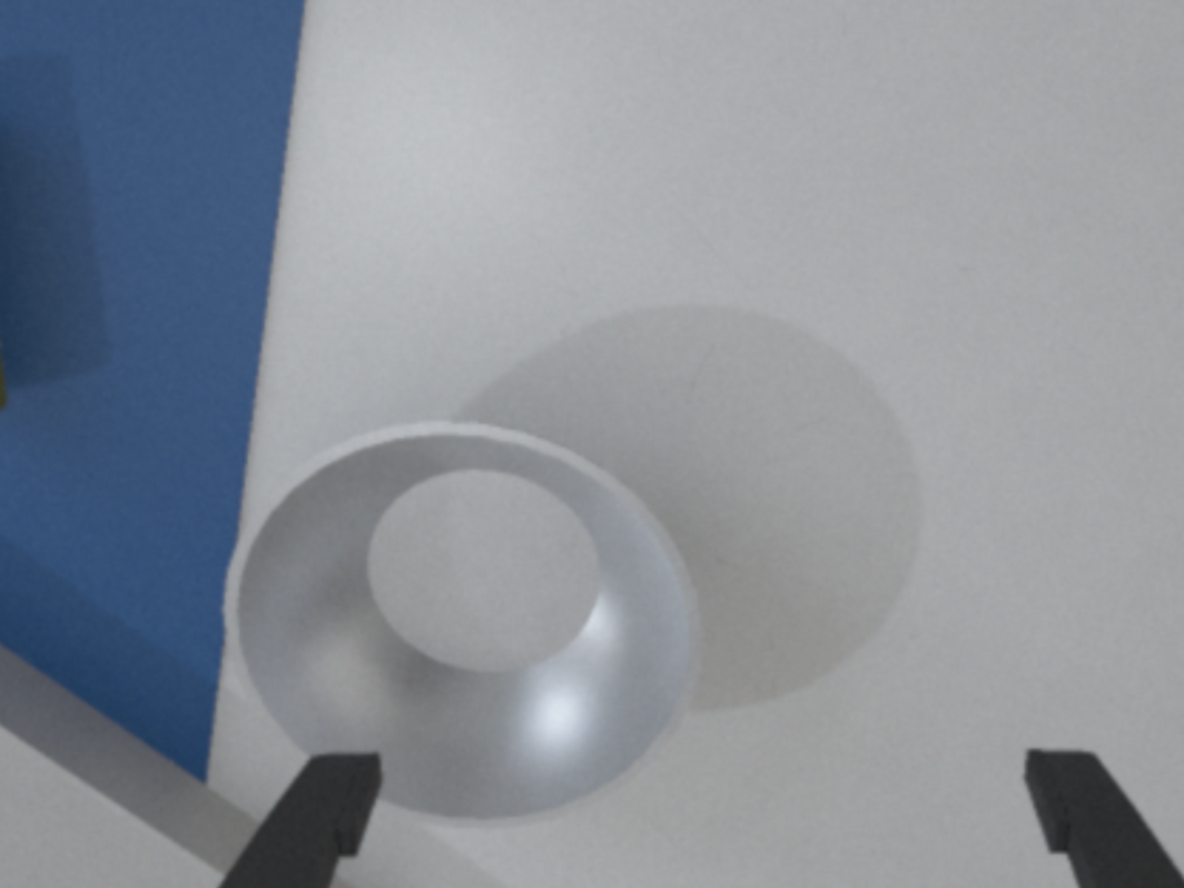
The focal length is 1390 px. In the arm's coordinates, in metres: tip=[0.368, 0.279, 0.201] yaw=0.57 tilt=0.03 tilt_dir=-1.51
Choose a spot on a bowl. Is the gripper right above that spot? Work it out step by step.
Bowl: pixel (465, 621)
Spot straight below the gripper: (712, 370)
Offset right in the picture ≈ -0.063 m
Offset up in the picture ≈ -0.069 m
Picture right, in the arm's axes = (cos(yaw), sin(yaw)) = (cos(0.57), sin(0.57)) = (0.842, 0.540)
Picture up, in the arm's axes = (-sin(yaw), cos(yaw)) = (-0.540, 0.842)
Move = offset right × picture right + offset up × picture up = -0.063 × (0.842, 0.540) + (-0.069) × (-0.540, 0.842) = (-0.016, -0.092) m
New position = tip + move = (0.368, 0.279) + (-0.016, -0.092) = (0.352, 0.187) m
Length of the move = √((-0.016)² + (-0.092)²) = 0.093 m
Lined up (within 0.02 m)? 0.093 ≥ 0.02, so no
